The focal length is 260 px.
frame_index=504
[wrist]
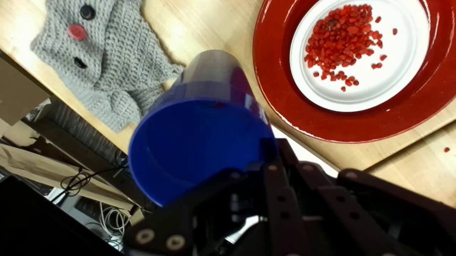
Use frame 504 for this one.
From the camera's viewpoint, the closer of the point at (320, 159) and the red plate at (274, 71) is the red plate at (274, 71).
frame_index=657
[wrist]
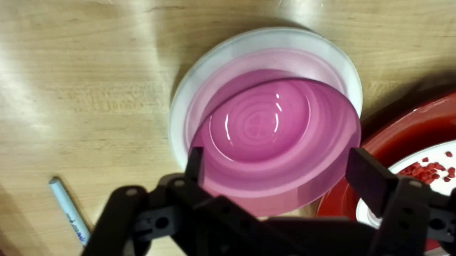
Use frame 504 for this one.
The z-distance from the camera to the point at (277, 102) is 353 millimetres.
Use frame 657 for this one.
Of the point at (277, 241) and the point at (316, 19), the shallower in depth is the point at (277, 241).
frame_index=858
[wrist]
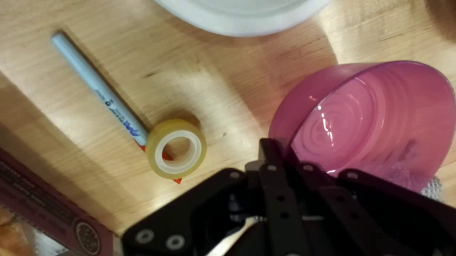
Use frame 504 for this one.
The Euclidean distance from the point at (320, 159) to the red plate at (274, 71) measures 153 millimetres.
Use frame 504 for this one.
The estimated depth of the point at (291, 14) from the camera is 305 millimetres.
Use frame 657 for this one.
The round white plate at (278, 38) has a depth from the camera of 177 millimetres.
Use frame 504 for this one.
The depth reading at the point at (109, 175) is 1728 millimetres.
